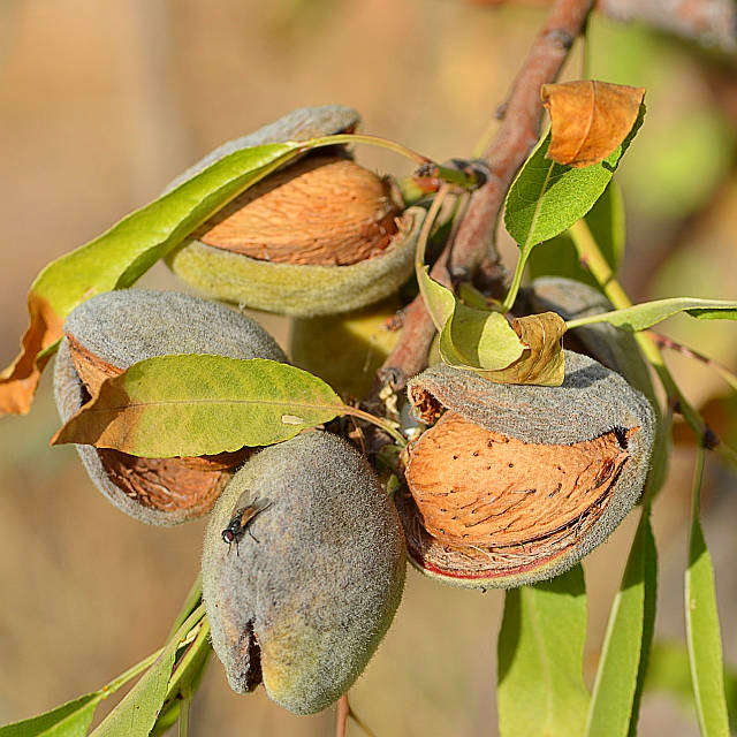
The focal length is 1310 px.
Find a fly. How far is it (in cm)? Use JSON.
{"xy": [243, 522], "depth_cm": 17.5}
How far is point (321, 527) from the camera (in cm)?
17.6
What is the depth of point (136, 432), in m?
0.181
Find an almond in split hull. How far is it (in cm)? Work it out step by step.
Pixel: (519, 471)
Opposite edges: (404, 529), (651, 409)
Apparent size = √((651 − 404)² + (529 − 409)²) = 275 px
Real size ≈ 3.9 cm
Distance = focal length × real size / apparent size = 1310 × 3.9 / 275 = 18.6 cm
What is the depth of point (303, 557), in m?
0.174
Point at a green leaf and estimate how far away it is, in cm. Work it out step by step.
Pixel: (202, 405)
Opposite edges: (57, 433), (337, 396)
Apparent size = √((337 − 57)² + (433 − 396)²) = 282 px
Real size ≈ 4.0 cm
Distance = focal length × real size / apparent size = 1310 × 4.0 / 282 = 18.6 cm
